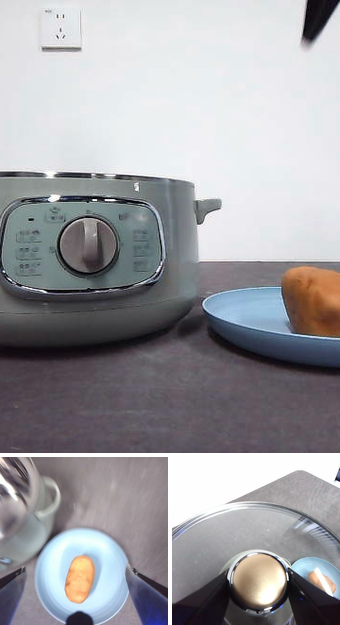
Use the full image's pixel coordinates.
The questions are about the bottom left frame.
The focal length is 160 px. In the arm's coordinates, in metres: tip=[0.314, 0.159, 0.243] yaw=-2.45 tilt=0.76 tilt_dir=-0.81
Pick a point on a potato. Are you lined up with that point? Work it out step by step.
Potato: pixel (80, 578)
Spot straight below the gripper: (81, 589)
Error right in the image ≈ -0.004 m
Error up in the image ≈ 0.020 m
Image right, in the arm's axes = (cos(yaw), sin(yaw)) = (cos(-2.45), sin(-2.45)) = (-0.770, -0.638)
Image up, in the arm's axes = (-sin(yaw), cos(yaw)) = (0.638, -0.770)
Move = error right · image right + error up · image up = -0.004 · (-0.770, -0.638) + 0.020 · (0.638, -0.770) = (0.016, -0.013) m
New position = tip + move = (0.314, 0.159) + (0.016, -0.013) = (0.330, 0.146) m
Distance to move = √(0.016² + (-0.013)²) = 0.021 m
Lined up (within 0.02 m)? 0.021 ≥ 0.02, so no
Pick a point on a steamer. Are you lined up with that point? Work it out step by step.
Steamer: pixel (32, 537)
Spot straight below the gripper: (81, 589)
Error right in the image ≈ -0.094 m
Error up in the image ≈ 0.091 m
Image right, in the arm's axes = (cos(yaw), sin(yaw)) = (cos(-2.45), sin(-2.45)) = (-0.770, -0.638)
Image up, in the arm's axes = (-sin(yaw), cos(yaw)) = (0.638, -0.770)
Move = error right · image right + error up · image up = -0.094 · (-0.770, -0.638) + 0.091 · (0.638, -0.770) = (0.130, -0.010) m
New position = tip + move = (0.314, 0.159) + (0.130, -0.010) = (0.444, 0.149) m
Distance to move = √(0.130² + (-0.010)²) = 0.130 m
Lined up (within 0.02 m)? 0.130 ≥ 0.02, so no
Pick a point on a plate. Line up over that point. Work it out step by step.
Plate: pixel (112, 562)
Spot straight below the gripper: (81, 589)
Error right in the image ≈ 0.068 m
Error up in the image ≈ 0.063 m
Image right, in the arm's axes = (cos(yaw), sin(yaw)) = (cos(-2.45), sin(-2.45)) = (-0.770, -0.638)
Image up, in the arm's axes = (-sin(yaw), cos(yaw)) = (0.638, -0.770)
Move = error right · image right + error up · image up = 0.068 · (-0.770, -0.638) + 0.063 · (0.638, -0.770) = (-0.012, -0.092) m
New position = tip + move = (0.314, 0.159) + (-0.012, -0.092) = (0.302, 0.067) m
Distance to move = √((-0.012)² + (-0.092)²) = 0.093 m
Lined up already (within 0.02 m)? 0.093 ≥ 0.02, so no
